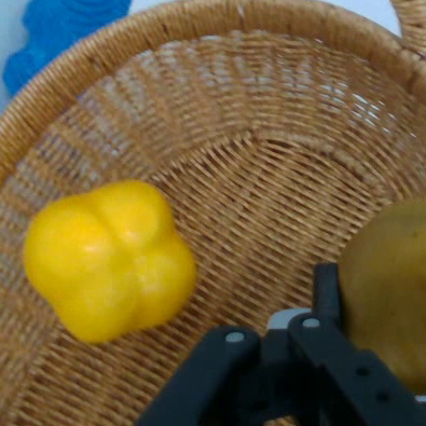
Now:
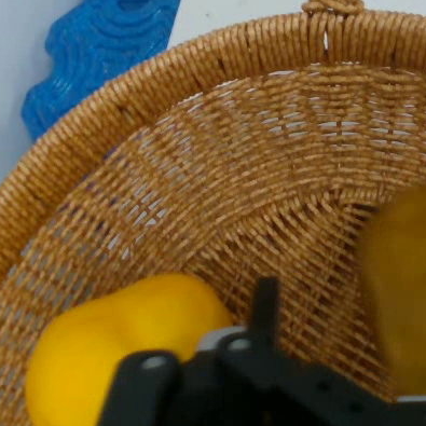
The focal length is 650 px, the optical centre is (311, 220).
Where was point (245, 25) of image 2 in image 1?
[182, 0]
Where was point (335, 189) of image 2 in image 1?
[255, 129]
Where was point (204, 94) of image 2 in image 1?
[153, 51]
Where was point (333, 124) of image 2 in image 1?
[252, 79]
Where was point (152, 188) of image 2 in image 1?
[114, 125]
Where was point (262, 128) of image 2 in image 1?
[198, 81]
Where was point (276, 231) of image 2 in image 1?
[210, 160]
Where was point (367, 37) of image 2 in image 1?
[269, 11]
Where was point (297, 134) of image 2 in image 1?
[225, 86]
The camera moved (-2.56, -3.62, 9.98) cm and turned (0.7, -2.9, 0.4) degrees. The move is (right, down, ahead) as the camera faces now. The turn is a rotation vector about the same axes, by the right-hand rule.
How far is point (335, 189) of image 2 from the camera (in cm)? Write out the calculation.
Same point in image 1: (255, 129)
Lens distortion: small
Corrected for the turn = (255, 129) rotated by (-0.7, 2.9, -0.4) degrees = (287, 138)
Disparity in y = 138 - 189 = -51 px
Pixels from centre = 138 - 220 = -82 px
Depth = (focal length × move down - pixels from centre × move ahead) / disparity = (650 × (-3.62) - (-82) × 9.98) / (-51) = (-2353 - (-818.36)) / (-51) = -1534.64 / (-51) = 30.1 cm
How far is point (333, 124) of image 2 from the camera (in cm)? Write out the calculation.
Same point in image 1: (252, 79)
Lens distortion: small
Corrected for the turn = (252, 79) rotated by (-0.7, 2.9, -0.4) degrees = (284, 88)
Disparity in x = 284 - 333 = -49 px
Pixels from centre = 284 - 311 = -27 px
Depth = (focal length × move right - pixels from centre × move ahead) / disparity = (650 × (-2.56) - (-27) × 9.98) / (-49) = (-1664 - (-269.46)) / (-49) = -1394.54 / (-49) = 28.5 cm
